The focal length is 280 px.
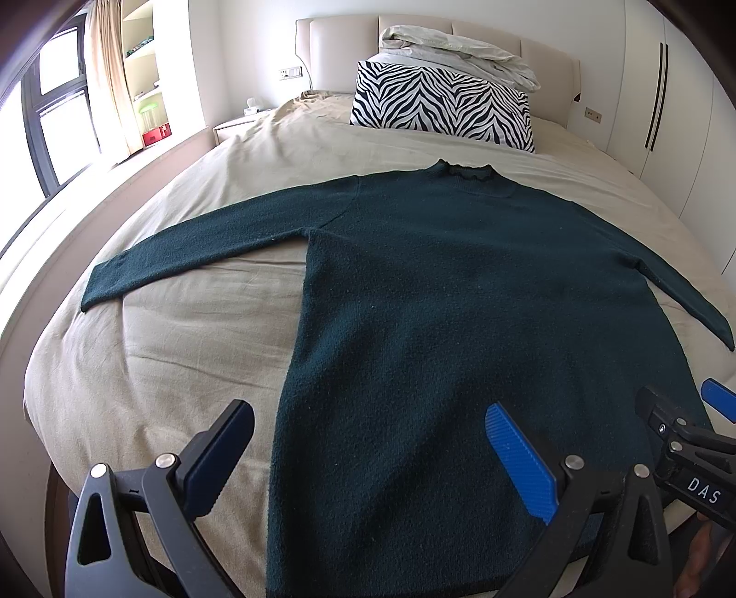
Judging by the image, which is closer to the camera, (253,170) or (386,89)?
(253,170)

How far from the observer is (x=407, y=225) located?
32.0cm

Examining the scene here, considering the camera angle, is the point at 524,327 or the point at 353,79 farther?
the point at 353,79

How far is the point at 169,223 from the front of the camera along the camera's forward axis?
351 mm

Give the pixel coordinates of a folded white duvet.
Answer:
(460, 50)

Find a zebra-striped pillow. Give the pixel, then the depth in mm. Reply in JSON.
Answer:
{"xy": [441, 106], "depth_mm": 652}

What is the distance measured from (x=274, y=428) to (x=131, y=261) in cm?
33.7

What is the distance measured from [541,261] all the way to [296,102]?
1554 mm

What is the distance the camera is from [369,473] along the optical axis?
152mm

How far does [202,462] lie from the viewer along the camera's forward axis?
6.5 centimetres

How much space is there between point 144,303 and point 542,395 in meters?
0.397

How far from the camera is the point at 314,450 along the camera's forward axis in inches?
6.35

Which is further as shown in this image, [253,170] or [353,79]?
[353,79]

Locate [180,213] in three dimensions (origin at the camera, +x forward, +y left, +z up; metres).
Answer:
(0.369, 0.313, 0.174)

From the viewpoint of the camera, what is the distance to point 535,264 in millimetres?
278

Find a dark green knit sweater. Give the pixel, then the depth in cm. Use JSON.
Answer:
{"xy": [437, 299], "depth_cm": 24.4}

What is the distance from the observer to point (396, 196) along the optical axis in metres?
0.370

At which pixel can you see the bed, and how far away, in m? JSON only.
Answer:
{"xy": [161, 368], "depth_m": 0.194}

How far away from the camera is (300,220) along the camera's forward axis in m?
0.327

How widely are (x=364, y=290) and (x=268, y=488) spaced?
17.8 centimetres

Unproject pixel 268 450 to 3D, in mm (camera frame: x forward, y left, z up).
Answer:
(163, 66, -87)
